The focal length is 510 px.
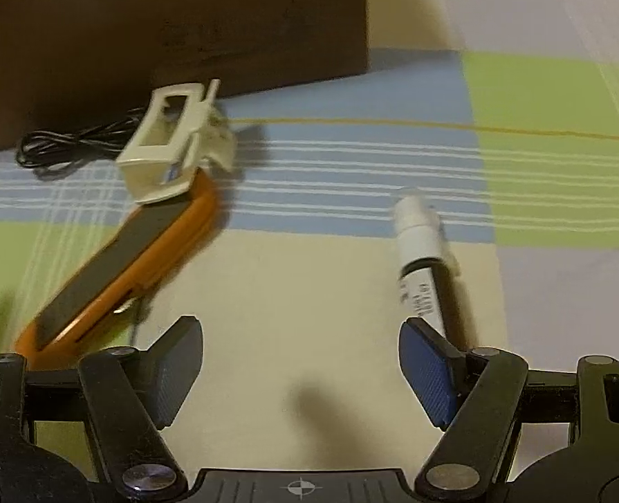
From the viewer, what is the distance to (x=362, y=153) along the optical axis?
279 mm

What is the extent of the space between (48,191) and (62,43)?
92 mm

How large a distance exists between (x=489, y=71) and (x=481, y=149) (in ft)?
0.227

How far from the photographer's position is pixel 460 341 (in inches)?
8.15

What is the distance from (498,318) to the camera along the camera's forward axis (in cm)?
22.3

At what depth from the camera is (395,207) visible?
0.253 m

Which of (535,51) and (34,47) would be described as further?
(535,51)

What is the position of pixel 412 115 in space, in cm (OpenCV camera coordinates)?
(6.0, -7.9, 29.0)

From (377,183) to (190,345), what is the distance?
16.8 cm

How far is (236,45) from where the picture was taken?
0.907ft

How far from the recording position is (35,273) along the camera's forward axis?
261 millimetres

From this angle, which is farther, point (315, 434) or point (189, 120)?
point (189, 120)

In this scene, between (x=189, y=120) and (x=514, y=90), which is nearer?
(x=189, y=120)

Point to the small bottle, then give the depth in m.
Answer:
(423, 262), 0.217 m

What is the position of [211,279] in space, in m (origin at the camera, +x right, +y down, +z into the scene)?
(-0.048, 0.014, 0.249)

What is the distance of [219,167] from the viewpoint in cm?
28.4

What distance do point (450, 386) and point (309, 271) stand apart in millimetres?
153

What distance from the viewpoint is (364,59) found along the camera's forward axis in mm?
300
